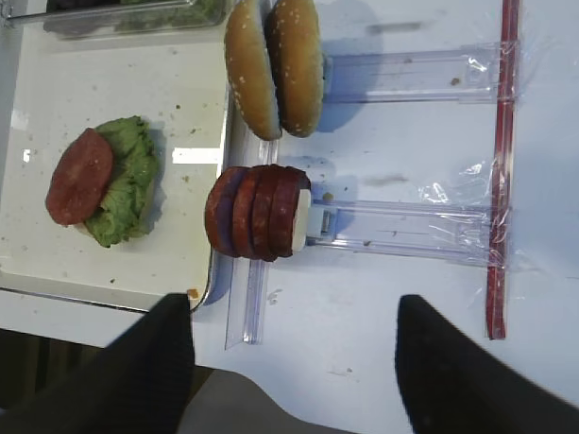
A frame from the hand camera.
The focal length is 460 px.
<question>Check: the spot at (507, 288) nearer than 41cm to camera?</question>
<answer>Yes.</answer>
<question>What margin of depth does the spot at (24, 164) have over the spot at (383, 235)? A rough figure will do. Answer in a sentence.</question>
<answer>That's about 11cm.</answer>
<question>If I'm looking through this camera, how far away is the spot at (414, 387)? A rough figure will do. Answer in a sentence.</question>
<answer>I'd estimate 11cm.</answer>
<question>What's the camera depth reading for the spot at (327, 175)? A rough figure will do. Answer in a sentence.</question>
<answer>It's 34cm away.</answer>
<question>What is the distance between the camera and the spot at (49, 82)? A rough figure will do. Answer in a sentence.</question>
<answer>Its depth is about 43cm.</answer>
